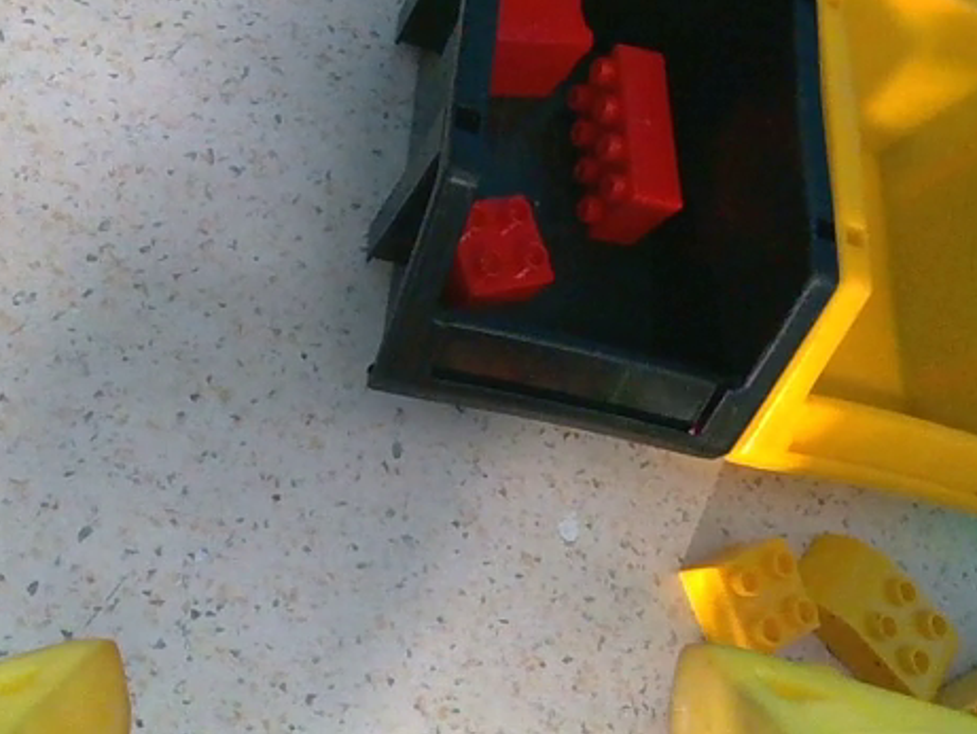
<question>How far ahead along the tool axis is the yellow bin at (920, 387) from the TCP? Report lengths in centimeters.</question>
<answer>22.8 centimeters</answer>
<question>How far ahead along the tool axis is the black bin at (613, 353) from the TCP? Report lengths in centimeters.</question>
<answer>15.5 centimeters</answer>
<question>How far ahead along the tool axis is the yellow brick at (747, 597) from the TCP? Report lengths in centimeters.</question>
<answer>13.9 centimeters</answer>
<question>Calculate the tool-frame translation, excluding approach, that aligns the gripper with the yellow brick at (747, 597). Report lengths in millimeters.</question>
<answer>112 millimeters right, 108 millimeters down</answer>
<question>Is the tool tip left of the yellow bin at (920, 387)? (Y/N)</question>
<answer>Y</answer>
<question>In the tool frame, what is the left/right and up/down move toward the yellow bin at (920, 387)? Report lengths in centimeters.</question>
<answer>20.9 centimeters right, 7.7 centimeters down</answer>
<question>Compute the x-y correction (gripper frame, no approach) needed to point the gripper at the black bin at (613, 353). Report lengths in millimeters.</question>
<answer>63 millimeters right, 29 millimeters down</answer>
